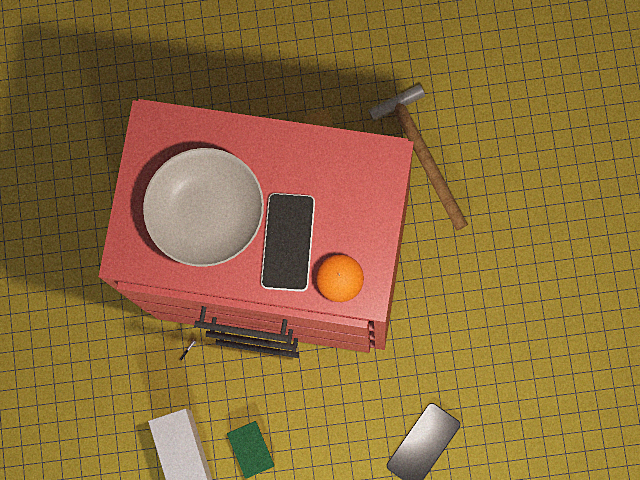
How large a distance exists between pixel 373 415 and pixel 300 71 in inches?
26.67

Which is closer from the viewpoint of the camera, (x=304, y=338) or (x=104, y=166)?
(x=304, y=338)

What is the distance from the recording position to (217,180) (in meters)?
2.136

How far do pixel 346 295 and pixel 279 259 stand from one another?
13.1 cm

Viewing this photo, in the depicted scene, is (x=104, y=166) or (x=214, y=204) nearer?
(x=214, y=204)

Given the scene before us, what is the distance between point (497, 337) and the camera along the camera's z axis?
2.515m

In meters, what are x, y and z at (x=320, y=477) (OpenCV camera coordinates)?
(0.001, 0.436, 2.483)

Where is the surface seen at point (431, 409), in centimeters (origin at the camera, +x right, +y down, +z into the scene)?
(20.5, 31.2, 248.8)

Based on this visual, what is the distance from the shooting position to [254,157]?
214.5 centimetres

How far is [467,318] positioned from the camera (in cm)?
252.3

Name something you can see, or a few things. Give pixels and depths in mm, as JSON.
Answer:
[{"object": "bowl", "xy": [203, 207], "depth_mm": 2130}]

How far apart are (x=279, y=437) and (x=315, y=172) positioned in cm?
60.0

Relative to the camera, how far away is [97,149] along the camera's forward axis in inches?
102.93

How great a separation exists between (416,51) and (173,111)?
0.641 metres

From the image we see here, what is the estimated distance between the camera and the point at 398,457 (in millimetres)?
2475

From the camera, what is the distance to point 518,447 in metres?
2.477

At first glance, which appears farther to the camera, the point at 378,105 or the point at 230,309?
the point at 378,105

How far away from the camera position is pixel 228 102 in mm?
2619
